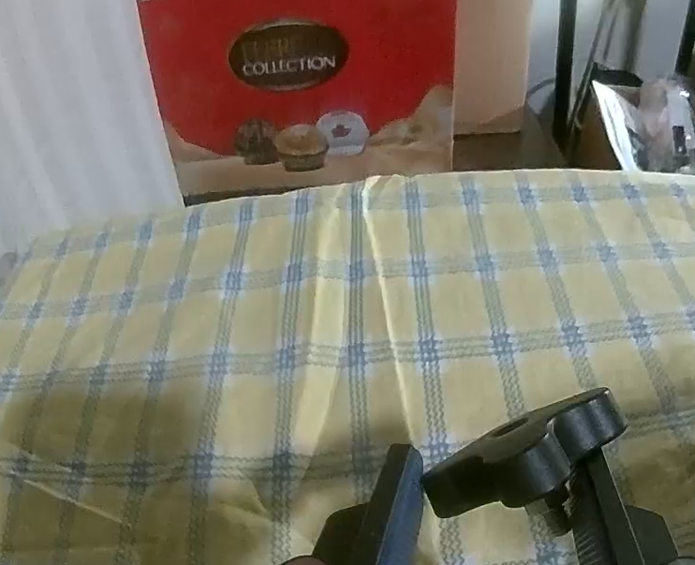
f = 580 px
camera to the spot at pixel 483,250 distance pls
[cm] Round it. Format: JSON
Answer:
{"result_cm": 26}
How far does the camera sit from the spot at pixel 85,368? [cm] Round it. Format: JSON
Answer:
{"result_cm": 24}
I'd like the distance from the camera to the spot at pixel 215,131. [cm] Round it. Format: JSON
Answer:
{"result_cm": 59}
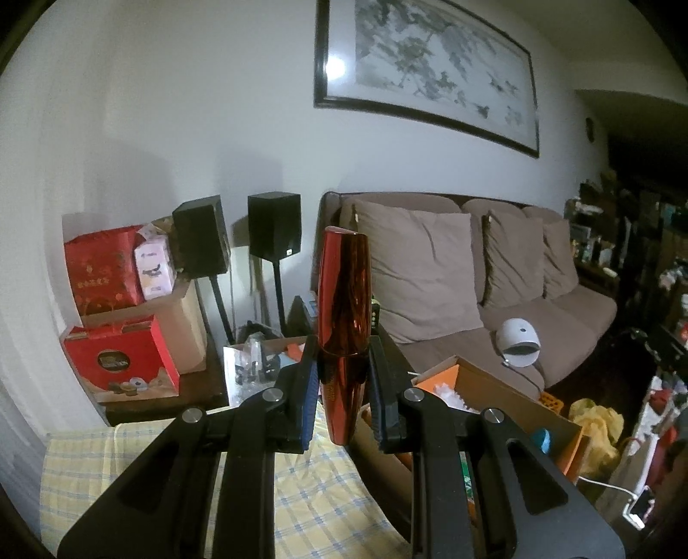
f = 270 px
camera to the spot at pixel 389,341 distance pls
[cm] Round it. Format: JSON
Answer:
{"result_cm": 67}
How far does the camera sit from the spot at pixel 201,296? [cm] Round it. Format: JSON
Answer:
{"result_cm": 95}
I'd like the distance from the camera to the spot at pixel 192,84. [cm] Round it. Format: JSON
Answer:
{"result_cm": 72}
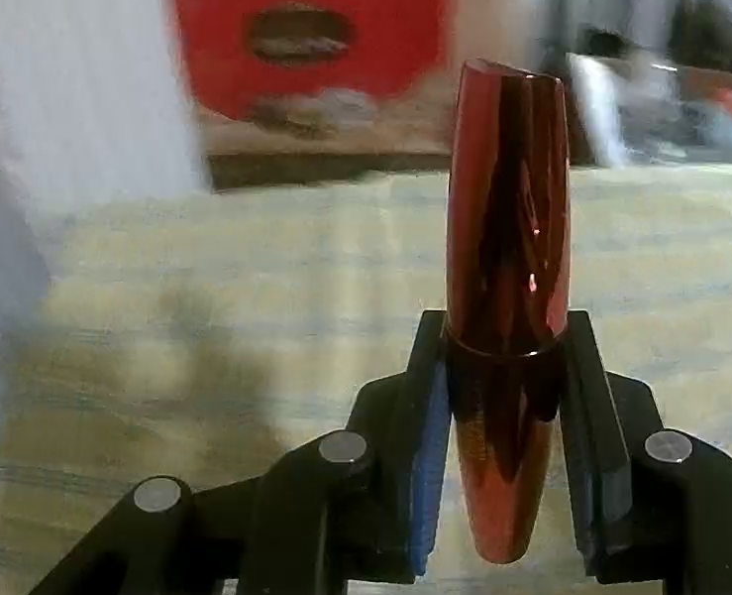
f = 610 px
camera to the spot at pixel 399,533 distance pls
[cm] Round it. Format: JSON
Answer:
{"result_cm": 8}
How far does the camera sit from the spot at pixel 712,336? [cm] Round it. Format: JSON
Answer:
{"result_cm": 30}
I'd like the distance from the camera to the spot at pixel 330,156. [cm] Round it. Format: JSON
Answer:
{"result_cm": 71}
